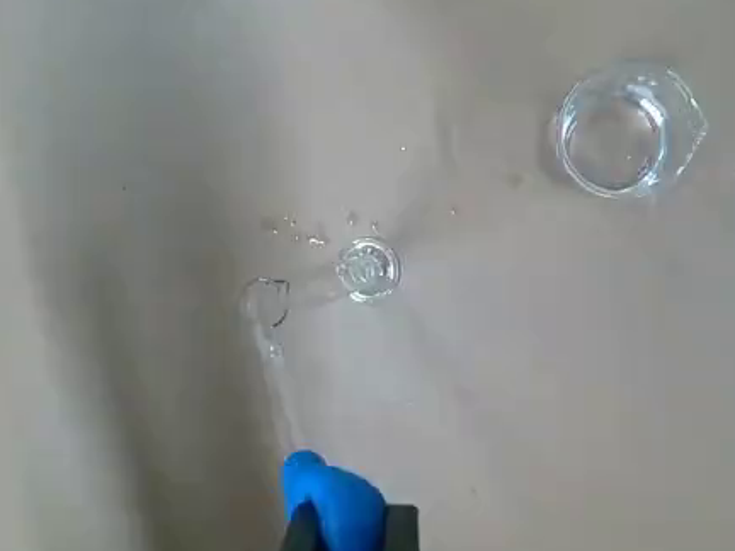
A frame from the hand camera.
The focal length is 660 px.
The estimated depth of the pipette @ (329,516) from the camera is 14cm.
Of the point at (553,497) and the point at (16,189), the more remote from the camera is the point at (16,189).
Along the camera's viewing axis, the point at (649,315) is 56cm out.
